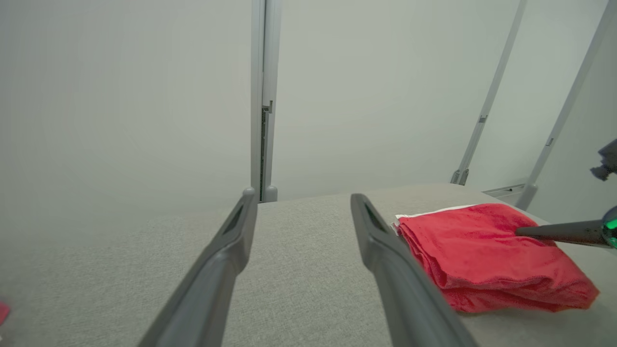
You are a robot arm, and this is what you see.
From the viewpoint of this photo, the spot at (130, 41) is 47.7 centimeters away.
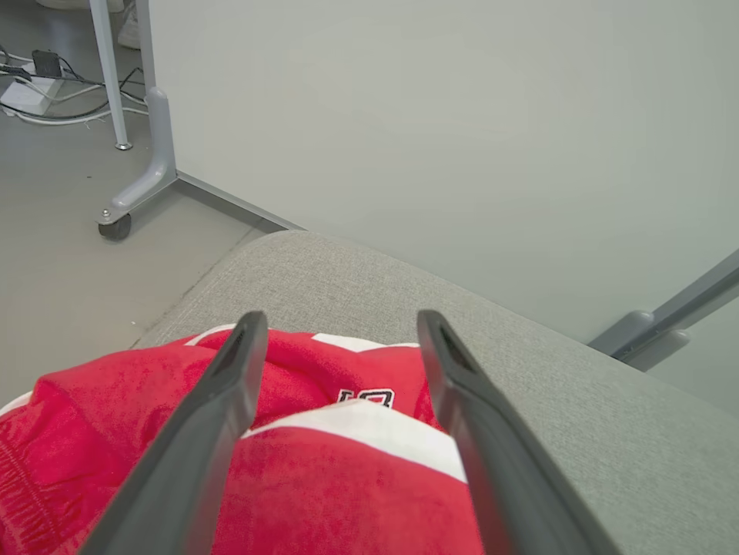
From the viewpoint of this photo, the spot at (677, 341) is 65.6 centimeters away.
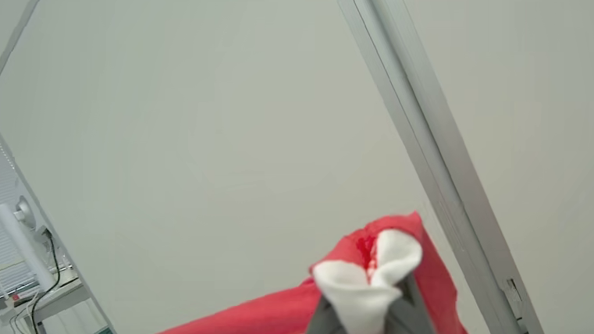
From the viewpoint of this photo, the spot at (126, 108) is 70.8 centimeters away.
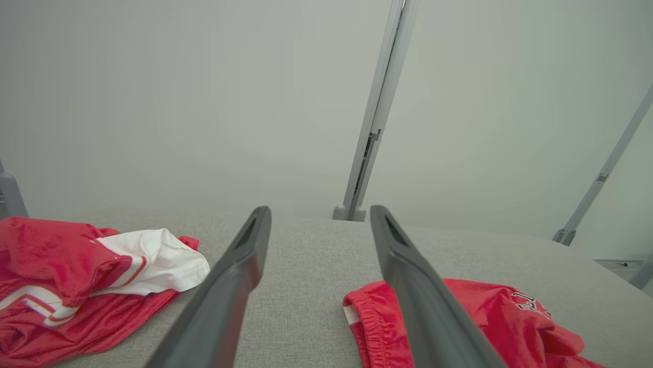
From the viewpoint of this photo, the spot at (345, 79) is 66.7 centimeters away.
